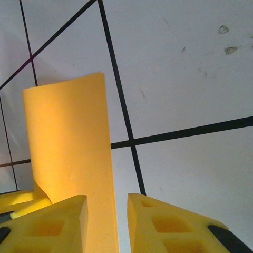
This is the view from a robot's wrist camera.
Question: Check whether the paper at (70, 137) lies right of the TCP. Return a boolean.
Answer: False

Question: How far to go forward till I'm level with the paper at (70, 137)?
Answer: 8.2 cm forward.

